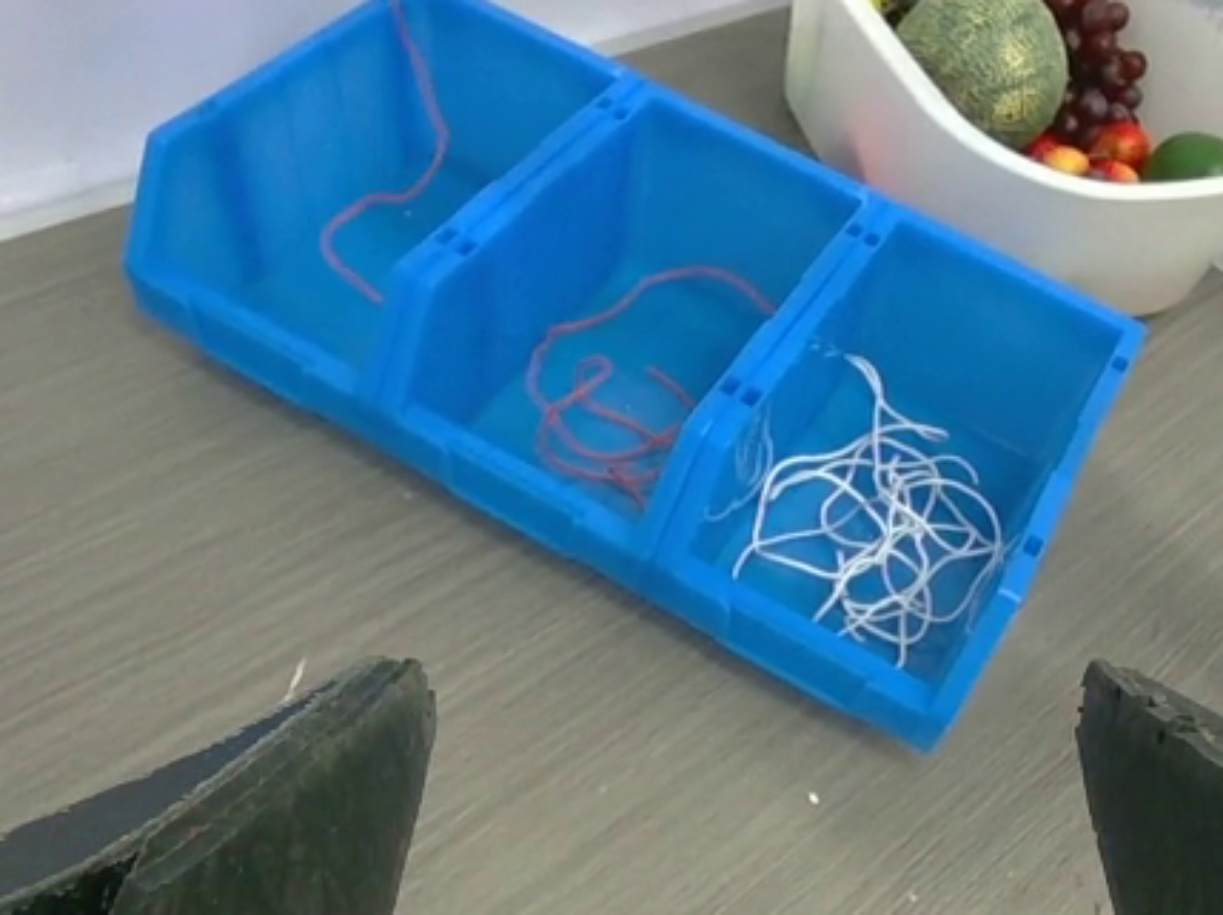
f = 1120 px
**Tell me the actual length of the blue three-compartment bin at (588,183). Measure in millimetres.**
448 millimetres.

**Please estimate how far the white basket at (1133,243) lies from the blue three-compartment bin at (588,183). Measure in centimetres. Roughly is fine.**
30 centimetres.

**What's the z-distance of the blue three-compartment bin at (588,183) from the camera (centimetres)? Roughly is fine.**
59 centimetres.

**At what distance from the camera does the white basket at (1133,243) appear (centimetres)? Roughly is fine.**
63 centimetres.

